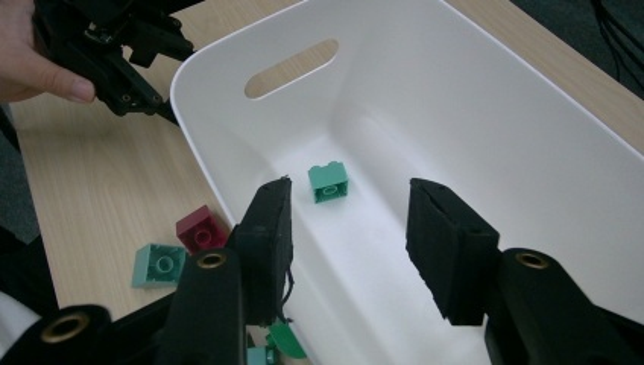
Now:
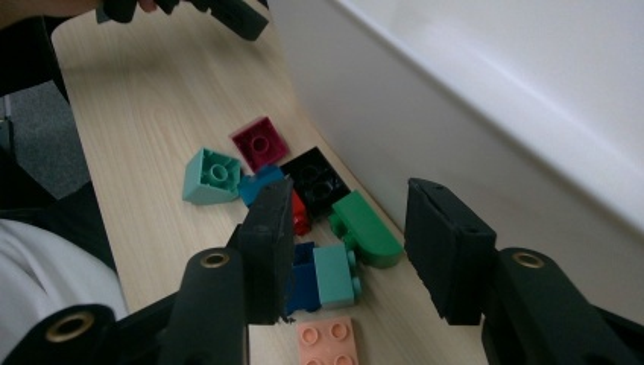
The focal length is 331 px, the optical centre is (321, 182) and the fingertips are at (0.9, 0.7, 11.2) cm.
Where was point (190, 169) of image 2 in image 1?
[139, 258]
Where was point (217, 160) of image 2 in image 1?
[164, 251]
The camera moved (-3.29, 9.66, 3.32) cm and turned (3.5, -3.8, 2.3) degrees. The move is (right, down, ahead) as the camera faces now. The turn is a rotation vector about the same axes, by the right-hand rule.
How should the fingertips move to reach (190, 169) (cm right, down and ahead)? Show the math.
Match in image 1: (139, 258)
Lens distortion: small
With the camera's turn undone = (139, 258) rotated by (-3.5, 3.8, -2.3) degrees = (167, 283)
Parallax in y = 283 − 169 = 114 px
Pixels from centre = 283 − 182 = 101 px
Depth = (focal length × move down − pixels from centre × move ahead) ÷ parallax = (331 × 9.66 − 101 × 3.32) ÷ 114 = (3197.46 − 335.32) ÷ 114 = 2862.14 ÷ 114 = 25.1 cm
Right of the camera = (x − centre x) × depth ÷ focal length = (190 − 321) × 25.1 ÷ 331 = -9.9 cm
Down from the camera = (y − centre y) × depth ÷ focal length = (169 − 182) × 25.1 ÷ 331 = -1.0 cm
From the fingertips = (right, down, depth) − fingertips = (-9.9, -1.0, 25.1) − (0.9, 0.7, 11.2) = (-10.8, -1.7, 13.9) cm
Would closing now pinch that exact spot? no
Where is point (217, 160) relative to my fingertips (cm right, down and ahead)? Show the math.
Match in image 1: (164, 251)
Lens distortion: small
With the camera's turn undone = (164, 251) rotated by (-3.5, 3.8, -2.3) degrees = (191, 276)
Parallax in y = 276 − 160 = 116 px
Pixels from centre = 276 − 182 = 94 px
Depth = (focal length × move down − pixels from centre × move ahead) ÷ parallax = (331 × 9.66 − 94 × 3.32) ÷ 116 = (3197.46 − 312.08) ÷ 116 = 2885.38 ÷ 116 = 24.9 cm
Right of the camera = (x − centre x) × depth ÷ focal length = (217 − 321) × 24.9 ÷ 331 = -7.8 cm
Down from the camera = (y − centre y) × depth ÷ focal length = (160 − 182) × 24.9 ÷ 331 = -1.7 cm
From the fingertips = (right, down, depth) − fingertips = (-7.8, -1.7, 24.9) − (0.9, 0.7, 11.2) = (-8.7, -2.4, 13.7) cm
Would closing now pinch that exact spot? no
